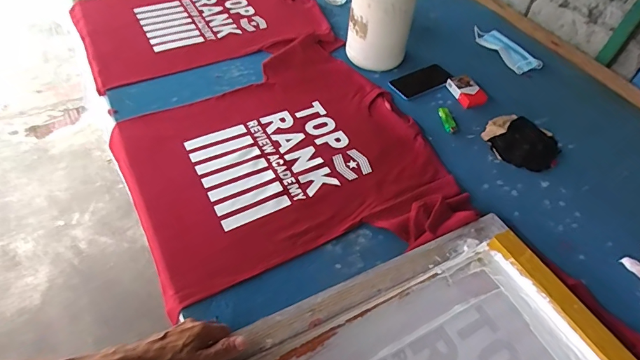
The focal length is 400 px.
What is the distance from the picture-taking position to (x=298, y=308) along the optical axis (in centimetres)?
57.1

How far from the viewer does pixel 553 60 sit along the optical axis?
3.623 ft

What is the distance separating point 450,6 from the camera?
1185mm

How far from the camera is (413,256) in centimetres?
64.8

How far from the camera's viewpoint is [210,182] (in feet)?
2.50

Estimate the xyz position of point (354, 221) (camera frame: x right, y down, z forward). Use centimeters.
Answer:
(6.2, 7.4, 72.5)

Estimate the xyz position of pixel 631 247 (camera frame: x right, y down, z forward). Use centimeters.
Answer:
(57.2, 12.5, 73.5)

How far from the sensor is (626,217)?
0.78 meters

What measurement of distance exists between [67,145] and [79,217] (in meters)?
0.44

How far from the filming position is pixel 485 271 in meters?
0.68

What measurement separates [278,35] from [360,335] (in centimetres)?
81.2

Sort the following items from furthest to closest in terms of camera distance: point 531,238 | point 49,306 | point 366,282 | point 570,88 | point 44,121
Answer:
1. point 44,121
2. point 49,306
3. point 570,88
4. point 531,238
5. point 366,282

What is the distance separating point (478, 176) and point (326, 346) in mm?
471

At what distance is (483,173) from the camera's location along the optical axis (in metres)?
0.83

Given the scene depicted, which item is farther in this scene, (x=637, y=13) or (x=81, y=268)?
(x=81, y=268)

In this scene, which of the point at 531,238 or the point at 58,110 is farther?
the point at 58,110

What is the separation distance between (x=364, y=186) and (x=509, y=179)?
12.10 inches

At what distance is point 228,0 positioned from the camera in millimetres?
1217

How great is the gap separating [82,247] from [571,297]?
169.9 centimetres

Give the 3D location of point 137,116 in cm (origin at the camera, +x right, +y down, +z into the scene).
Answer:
(-39.1, -13.7, 85.4)

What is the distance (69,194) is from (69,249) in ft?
0.91

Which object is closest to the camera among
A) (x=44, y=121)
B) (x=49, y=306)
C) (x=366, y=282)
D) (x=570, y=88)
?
(x=366, y=282)
